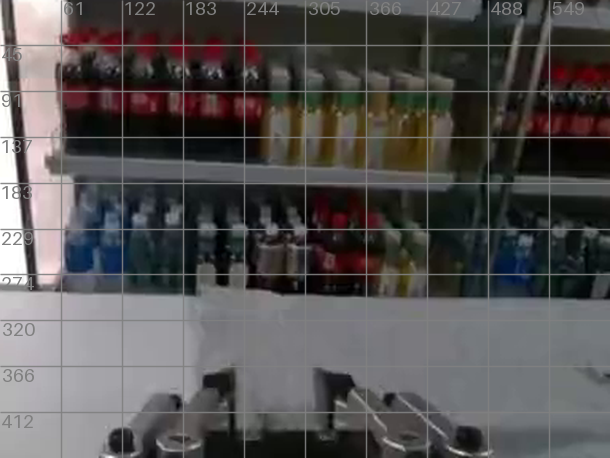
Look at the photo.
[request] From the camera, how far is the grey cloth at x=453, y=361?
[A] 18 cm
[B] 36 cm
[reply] [B]
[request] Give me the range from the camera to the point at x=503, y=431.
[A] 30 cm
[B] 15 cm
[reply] [A]
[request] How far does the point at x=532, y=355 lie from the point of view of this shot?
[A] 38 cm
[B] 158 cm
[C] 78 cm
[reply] [A]
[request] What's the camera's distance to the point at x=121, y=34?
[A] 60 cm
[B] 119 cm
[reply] [B]
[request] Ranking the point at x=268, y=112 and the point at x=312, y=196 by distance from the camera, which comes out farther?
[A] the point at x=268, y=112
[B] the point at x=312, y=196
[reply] [B]
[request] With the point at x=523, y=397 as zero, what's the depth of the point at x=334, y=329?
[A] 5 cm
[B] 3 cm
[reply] [A]
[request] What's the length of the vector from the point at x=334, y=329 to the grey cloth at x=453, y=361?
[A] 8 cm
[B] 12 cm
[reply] [A]
